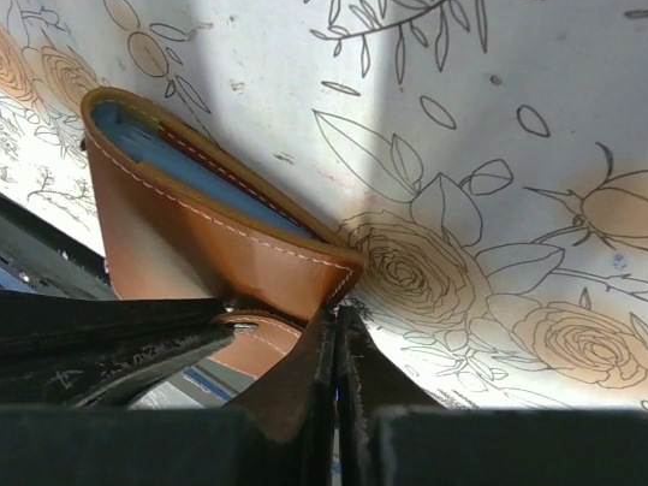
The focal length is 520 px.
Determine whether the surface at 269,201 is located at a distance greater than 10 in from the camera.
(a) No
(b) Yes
(a) No
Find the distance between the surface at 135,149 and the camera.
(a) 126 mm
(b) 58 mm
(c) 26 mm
(a) 126 mm
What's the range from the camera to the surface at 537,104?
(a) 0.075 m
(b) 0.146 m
(a) 0.075 m
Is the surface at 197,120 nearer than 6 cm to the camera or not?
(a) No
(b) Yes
(a) No
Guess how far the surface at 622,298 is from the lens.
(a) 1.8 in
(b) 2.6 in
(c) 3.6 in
(c) 3.6 in
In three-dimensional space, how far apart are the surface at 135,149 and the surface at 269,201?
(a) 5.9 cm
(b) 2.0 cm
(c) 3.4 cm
(c) 3.4 cm
